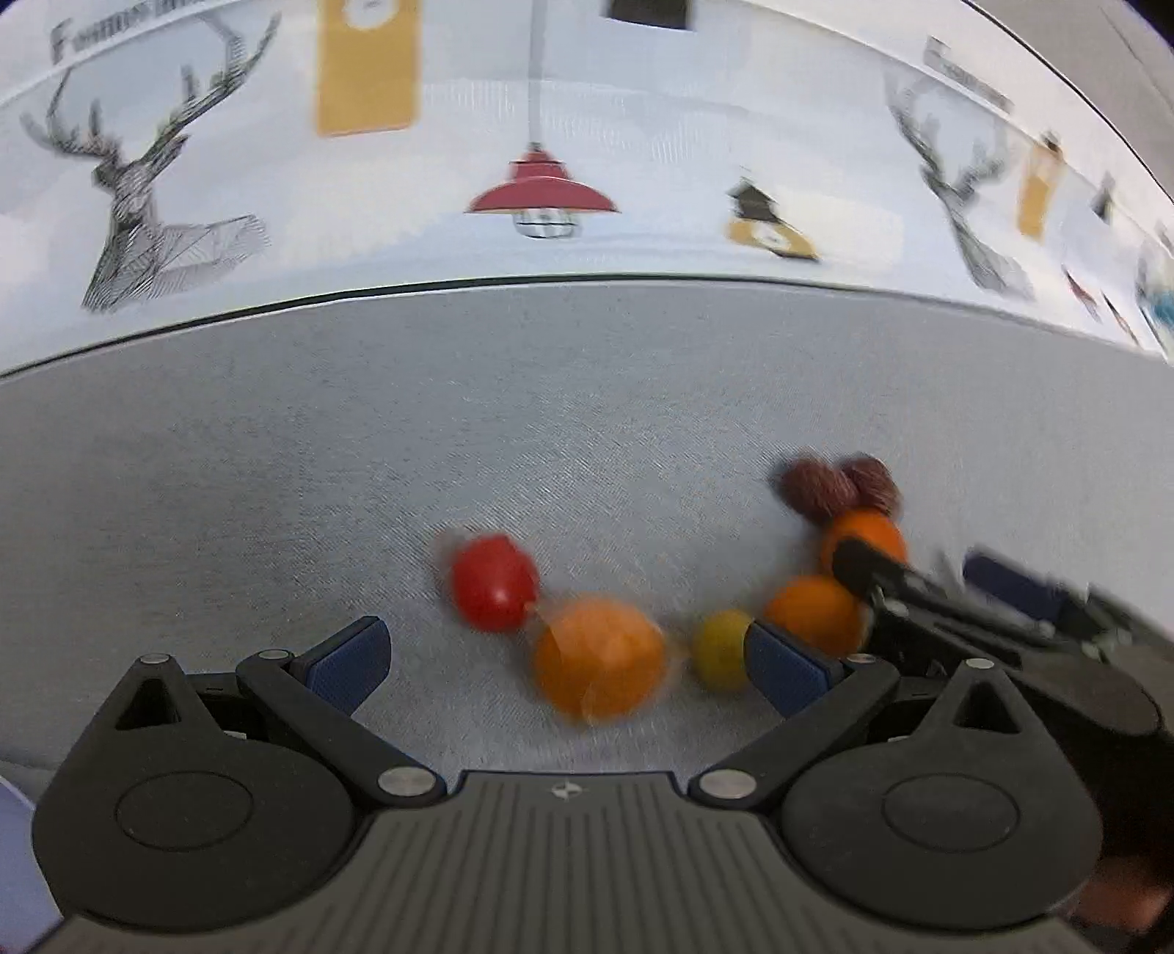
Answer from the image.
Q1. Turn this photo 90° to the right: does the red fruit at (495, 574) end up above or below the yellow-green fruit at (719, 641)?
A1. Above.

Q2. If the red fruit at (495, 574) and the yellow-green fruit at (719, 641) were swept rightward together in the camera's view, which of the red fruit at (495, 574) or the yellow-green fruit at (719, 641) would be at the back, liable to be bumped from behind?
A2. The red fruit.

